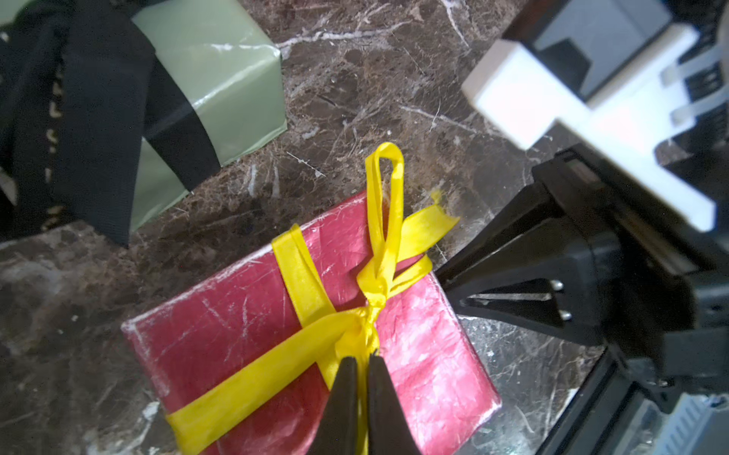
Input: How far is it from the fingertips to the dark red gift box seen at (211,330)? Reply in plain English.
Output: The dark red gift box seen at (211,330) sits 6.4 centimeters from the gripper's fingertips.
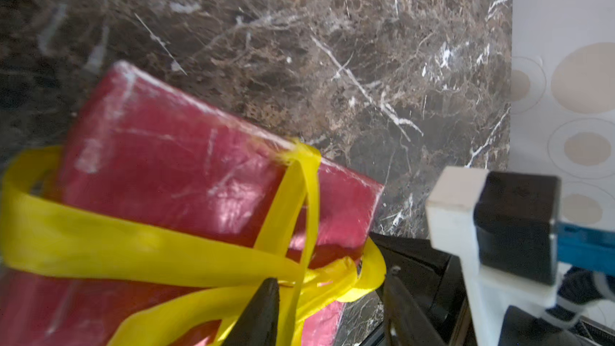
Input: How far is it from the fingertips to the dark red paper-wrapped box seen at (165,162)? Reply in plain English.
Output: The dark red paper-wrapped box seen at (165,162) sits 7.4 centimeters from the gripper's fingertips.
